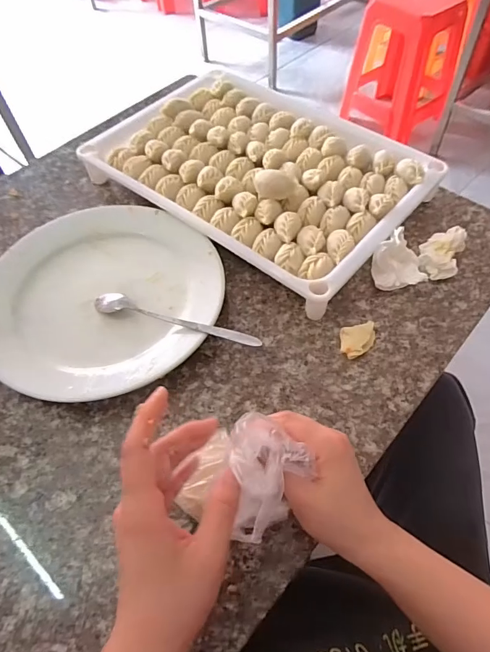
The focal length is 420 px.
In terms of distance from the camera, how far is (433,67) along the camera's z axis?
2.021 m

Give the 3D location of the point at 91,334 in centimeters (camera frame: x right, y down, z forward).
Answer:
(-15.2, 1.0, 42.7)

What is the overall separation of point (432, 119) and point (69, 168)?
179.7cm

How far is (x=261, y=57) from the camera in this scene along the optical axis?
2.313 m

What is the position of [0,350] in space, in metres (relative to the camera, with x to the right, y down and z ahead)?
(-0.231, 0.024, 0.409)

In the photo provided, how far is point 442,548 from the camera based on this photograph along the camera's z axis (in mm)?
420

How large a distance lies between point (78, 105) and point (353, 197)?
1.925m

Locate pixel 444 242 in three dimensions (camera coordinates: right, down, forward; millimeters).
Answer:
(223, -92, 466)

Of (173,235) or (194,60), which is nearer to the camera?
(173,235)

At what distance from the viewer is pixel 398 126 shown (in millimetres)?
1718

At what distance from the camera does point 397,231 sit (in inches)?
17.59

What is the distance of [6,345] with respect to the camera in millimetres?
413

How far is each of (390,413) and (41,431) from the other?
12.61 inches

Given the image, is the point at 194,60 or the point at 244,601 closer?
the point at 244,601

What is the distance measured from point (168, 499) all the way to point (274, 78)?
2212mm

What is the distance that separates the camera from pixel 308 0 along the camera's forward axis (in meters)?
2.282

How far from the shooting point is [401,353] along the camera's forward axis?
410mm

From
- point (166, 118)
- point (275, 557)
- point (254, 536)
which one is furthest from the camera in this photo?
point (166, 118)

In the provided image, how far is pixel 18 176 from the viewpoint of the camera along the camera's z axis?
596 millimetres

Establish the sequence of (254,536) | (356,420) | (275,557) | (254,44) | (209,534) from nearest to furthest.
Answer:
(209,534) → (254,536) → (275,557) → (356,420) → (254,44)

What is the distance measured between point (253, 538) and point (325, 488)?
0.059 m

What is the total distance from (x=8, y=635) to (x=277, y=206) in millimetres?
452

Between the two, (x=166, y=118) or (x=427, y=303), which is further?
(x=166, y=118)
